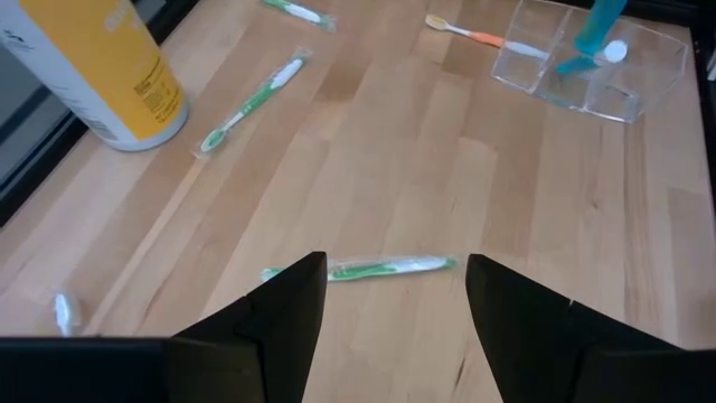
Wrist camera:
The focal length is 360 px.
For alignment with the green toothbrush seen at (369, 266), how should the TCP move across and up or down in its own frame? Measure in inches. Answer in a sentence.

The alignment correction needed for the green toothbrush seen at (369, 266) in the tool frame is 0.1 in left and 4.7 in down.

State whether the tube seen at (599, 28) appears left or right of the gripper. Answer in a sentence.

Compared with the jaws, the tube seen at (599, 28) is off to the right.

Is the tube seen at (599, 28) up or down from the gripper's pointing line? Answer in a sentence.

To aim directly at the tube seen at (599, 28), the end effector must shift, in its own frame, up.

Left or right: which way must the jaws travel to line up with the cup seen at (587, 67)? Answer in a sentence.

With respect to the fingers, the cup seen at (587, 67) is located on the right.

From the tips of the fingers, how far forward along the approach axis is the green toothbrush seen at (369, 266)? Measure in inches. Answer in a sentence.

Projected onto the approach axis, the distance from the fingertips to the green toothbrush seen at (369, 266) comes to 8.4 in.

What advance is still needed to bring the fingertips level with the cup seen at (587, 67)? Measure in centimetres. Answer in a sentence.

Along where the gripper points, the separation between its tips and the cup seen at (587, 67) is 34.5 cm.

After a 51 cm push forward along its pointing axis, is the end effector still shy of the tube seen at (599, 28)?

Nope.

